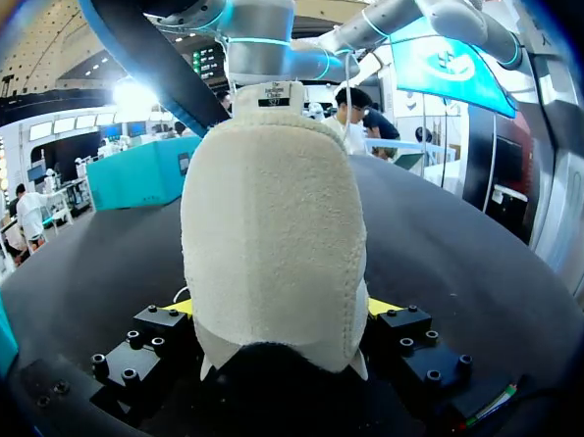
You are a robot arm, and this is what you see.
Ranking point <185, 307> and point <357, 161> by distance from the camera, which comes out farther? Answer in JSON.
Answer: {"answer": "point <357, 161>"}
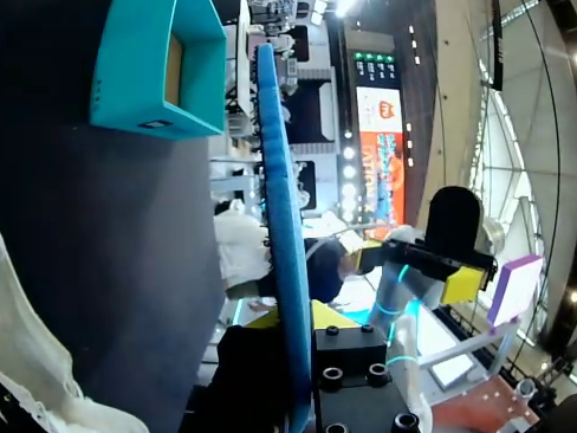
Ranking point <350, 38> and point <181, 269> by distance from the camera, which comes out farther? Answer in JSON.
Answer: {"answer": "point <350, 38>"}
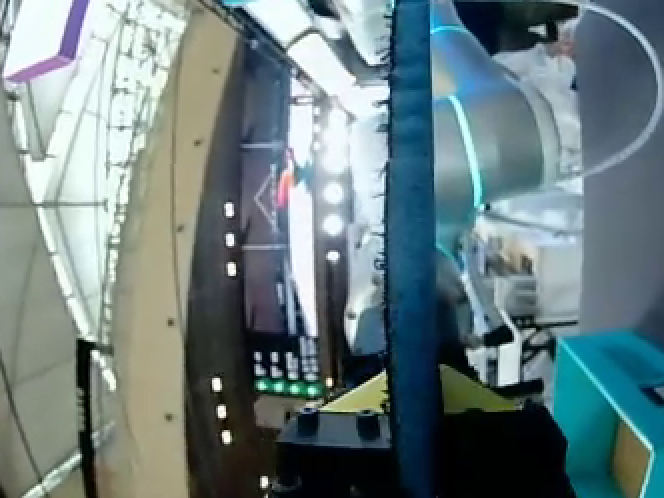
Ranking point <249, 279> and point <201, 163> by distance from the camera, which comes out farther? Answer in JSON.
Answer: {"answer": "point <249, 279>"}
